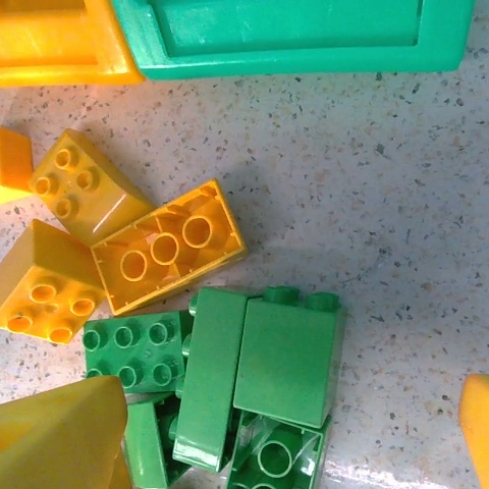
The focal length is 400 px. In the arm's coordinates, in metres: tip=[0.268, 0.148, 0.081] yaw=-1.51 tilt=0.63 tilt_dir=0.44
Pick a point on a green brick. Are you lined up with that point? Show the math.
Green brick: at (278, 453)
Spot straight below the gripper: (322, 366)
Error right in the image: about -0.019 m
Error up in the image: about -0.035 m
Image right, in the arm's axes = (cos(yaw), sin(yaw)) = (cos(-1.51), sin(-1.51)) = (0.061, -0.998)
Image up, in the arm's axes = (-sin(yaw), cos(yaw)) = (0.998, 0.061)
Move = error right * image right + error up * image up = -0.019 * (0.061, -0.998) + (-0.035) * (0.998, 0.061) = (-0.036, 0.017) m
Goal = tip + move = (0.268, 0.148) + (-0.036, 0.017) = (0.232, 0.165) m
Distance to move = sqrt((-0.036)^2 + 0.017^2) = 0.040 m
Lined up (within 0.02 m)? 0.040 >= 0.02, so no
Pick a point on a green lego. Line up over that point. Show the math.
Green lego: at (138, 348)
Spot straight below the gripper: (322, 366)
Error right in the image: about -0.079 m
Error up in the image: about 0.002 m
Image right, in the arm's axes = (cos(yaw), sin(yaw)) = (cos(-1.51), sin(-1.51)) = (0.061, -0.998)
Image up, in the arm's axes = (-sin(yaw), cos(yaw)) = (0.998, 0.061)
Move = error right * image right + error up * image up = -0.079 * (0.061, -0.998) + 0.002 * (0.998, 0.061) = (-0.003, 0.079) m
Goal = tip + move = (0.268, 0.148) + (-0.003, 0.079) = (0.265, 0.227) m
Distance to move = sqrt((-0.003)^2 + 0.079^2) = 0.079 m
Lined up to begin with (within 0.02 m)? 0.079 >= 0.02, so no
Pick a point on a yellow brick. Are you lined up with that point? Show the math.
Yellow brick: at (47, 290)
Spot straight below the gripper: (322, 366)
Error right in the image: about -0.107 m
Error up in the image: about 0.026 m
Image right, in the arm's axes = (cos(yaw), sin(yaw)) = (cos(-1.51), sin(-1.51)) = (0.061, -0.998)
Image up, in the arm's axes = (-sin(yaw), cos(yaw)) = (0.998, 0.061)
Move = error right * image right + error up * image up = -0.107 * (0.061, -0.998) + 0.026 * (0.998, 0.061) = (0.019, 0.108) m
Goal = tip + move = (0.268, 0.148) + (0.019, 0.108) = (0.287, 0.256) m
Distance to move = sqrt(0.019^2 + 0.108^2) = 0.110 m
Lined up (within 0.02 m)? 0.110 >= 0.02, so no
